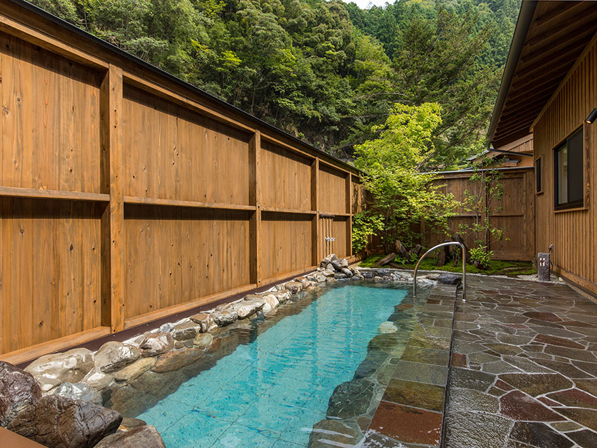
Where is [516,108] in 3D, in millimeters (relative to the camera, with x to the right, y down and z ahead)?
(4511, -2401, 6620)

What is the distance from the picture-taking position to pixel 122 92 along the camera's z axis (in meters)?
3.00

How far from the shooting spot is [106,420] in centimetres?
166

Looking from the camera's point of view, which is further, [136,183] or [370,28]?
[370,28]

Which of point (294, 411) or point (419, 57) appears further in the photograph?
point (419, 57)

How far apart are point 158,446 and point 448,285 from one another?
18.7ft

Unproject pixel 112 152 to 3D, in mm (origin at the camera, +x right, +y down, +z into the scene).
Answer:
(-1604, -614, 2764)

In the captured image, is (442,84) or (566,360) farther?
(442,84)

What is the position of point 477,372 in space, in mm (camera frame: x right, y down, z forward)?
(1358, 1127, 2424)

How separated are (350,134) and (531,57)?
1624 centimetres

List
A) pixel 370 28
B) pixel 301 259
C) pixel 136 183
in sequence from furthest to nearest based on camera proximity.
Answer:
1. pixel 370 28
2. pixel 301 259
3. pixel 136 183

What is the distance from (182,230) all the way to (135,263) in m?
0.72

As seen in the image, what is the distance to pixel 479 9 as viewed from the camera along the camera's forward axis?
2671 cm

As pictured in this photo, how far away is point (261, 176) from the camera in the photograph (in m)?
5.16

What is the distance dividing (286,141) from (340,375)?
13.8 feet

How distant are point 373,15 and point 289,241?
29745 millimetres

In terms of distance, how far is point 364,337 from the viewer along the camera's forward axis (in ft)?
11.5

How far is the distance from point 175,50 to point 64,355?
53.5 ft

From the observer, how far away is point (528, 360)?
2.61 meters

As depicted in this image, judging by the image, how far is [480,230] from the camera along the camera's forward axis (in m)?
8.04

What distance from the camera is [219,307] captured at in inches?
158

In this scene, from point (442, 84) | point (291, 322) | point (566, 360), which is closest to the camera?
point (566, 360)

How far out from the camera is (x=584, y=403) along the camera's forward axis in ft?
6.44
